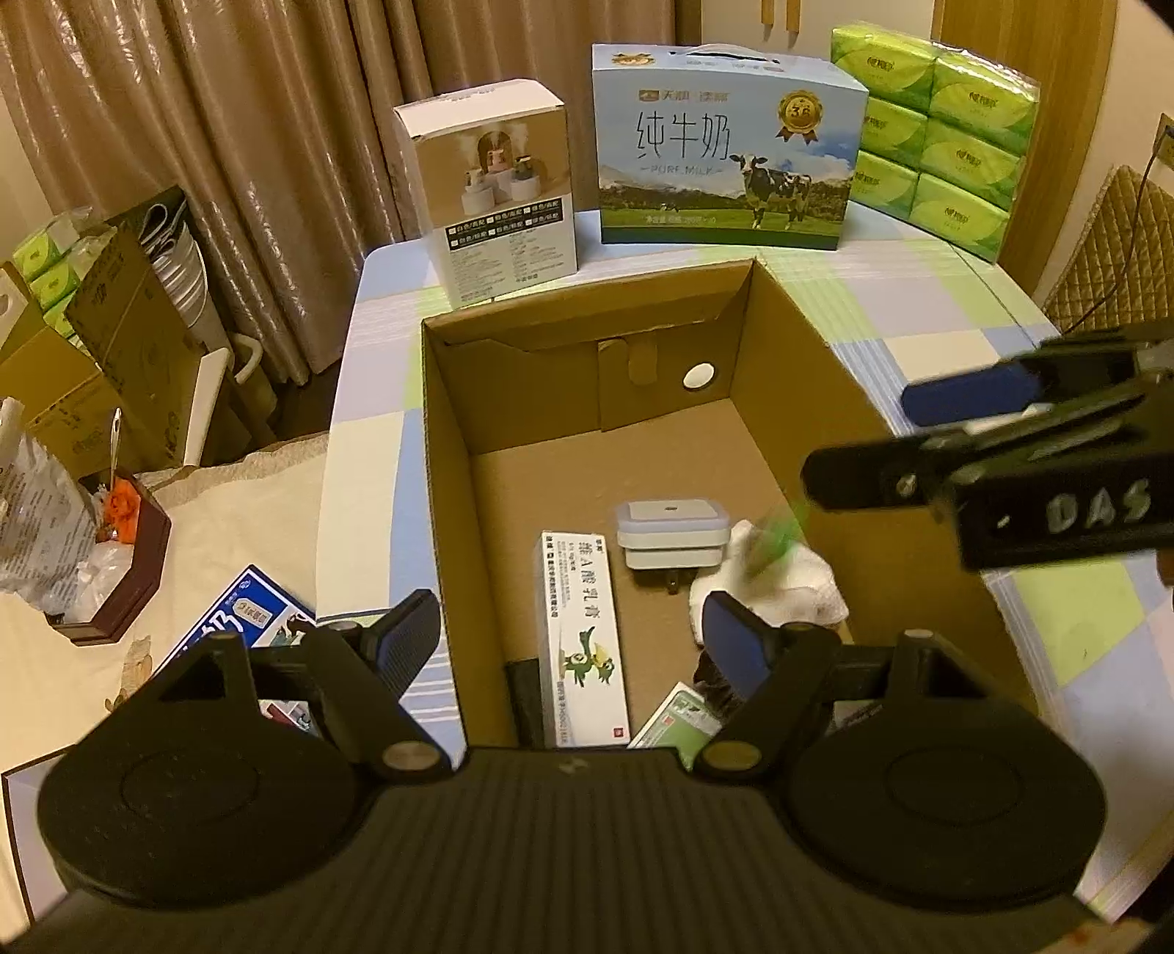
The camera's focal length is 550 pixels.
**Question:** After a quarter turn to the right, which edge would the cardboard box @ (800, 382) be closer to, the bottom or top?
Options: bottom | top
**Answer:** bottom

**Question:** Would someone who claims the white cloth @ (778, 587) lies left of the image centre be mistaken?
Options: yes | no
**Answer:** yes

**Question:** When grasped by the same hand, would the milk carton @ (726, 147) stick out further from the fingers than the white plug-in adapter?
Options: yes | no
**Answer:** yes

